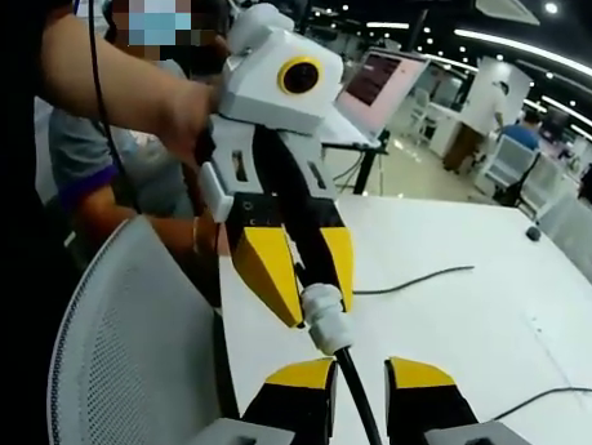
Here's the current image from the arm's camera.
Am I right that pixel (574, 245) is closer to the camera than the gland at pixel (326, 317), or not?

no

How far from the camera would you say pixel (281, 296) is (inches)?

5.1 in

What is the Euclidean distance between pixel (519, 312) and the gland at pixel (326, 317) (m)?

0.573 m

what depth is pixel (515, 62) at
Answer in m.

3.250 m

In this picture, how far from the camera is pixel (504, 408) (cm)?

25.3 cm

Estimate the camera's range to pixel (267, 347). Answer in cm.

33.0 cm

